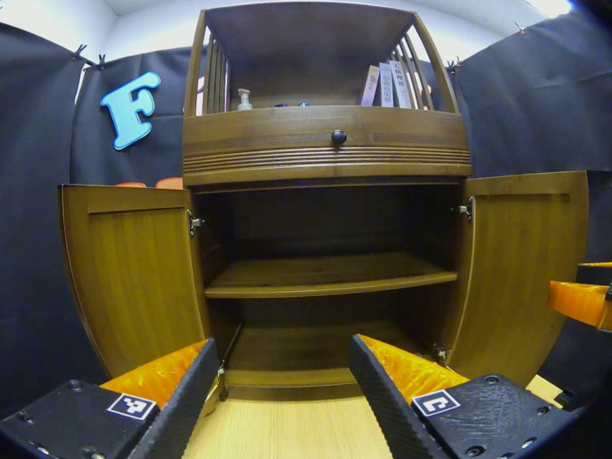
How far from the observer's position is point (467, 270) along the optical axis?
1.435ft

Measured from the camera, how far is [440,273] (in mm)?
484

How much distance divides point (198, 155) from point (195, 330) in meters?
0.356

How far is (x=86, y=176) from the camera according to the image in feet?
2.249

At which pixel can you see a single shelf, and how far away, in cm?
(328, 276), 54.4 cm

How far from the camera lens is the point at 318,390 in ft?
1.766

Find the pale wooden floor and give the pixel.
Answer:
[290,446]

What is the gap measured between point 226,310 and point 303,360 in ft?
0.838

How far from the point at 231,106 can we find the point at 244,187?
0.430 m

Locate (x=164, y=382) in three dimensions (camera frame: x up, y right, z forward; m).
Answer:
(-0.075, -0.059, 0.084)

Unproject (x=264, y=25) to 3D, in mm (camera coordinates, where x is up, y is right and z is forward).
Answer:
(599, -92, 489)

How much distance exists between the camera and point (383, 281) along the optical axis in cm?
48.1

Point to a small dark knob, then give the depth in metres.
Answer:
(338, 137), 0.410 metres

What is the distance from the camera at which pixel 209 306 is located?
503mm

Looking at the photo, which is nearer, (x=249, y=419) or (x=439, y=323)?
(x=249, y=419)

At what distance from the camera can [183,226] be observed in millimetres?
413

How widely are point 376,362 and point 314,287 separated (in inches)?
14.52

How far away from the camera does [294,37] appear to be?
0.549 metres

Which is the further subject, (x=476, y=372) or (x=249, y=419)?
(x=249, y=419)

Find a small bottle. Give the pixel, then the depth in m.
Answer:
[244, 99], 0.665 m

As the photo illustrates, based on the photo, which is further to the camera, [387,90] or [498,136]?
[498,136]
